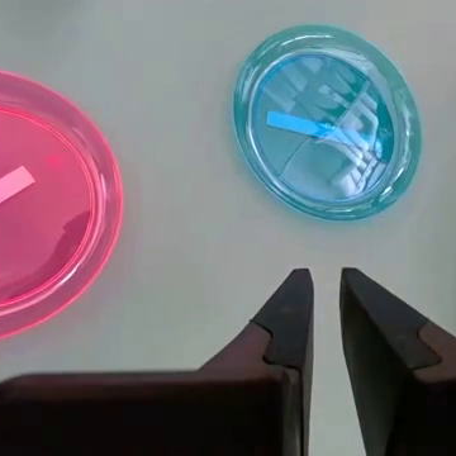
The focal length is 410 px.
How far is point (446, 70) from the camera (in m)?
0.39
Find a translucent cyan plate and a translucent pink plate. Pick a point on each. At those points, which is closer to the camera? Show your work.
Translucent cyan plate: at (326, 109), depth ≈ 33.9 cm
Translucent pink plate: at (1, 181), depth ≈ 25.8 cm
Comparison: 25.8 < 33.9
Answer: translucent pink plate
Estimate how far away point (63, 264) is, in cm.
26.1
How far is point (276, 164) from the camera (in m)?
0.32
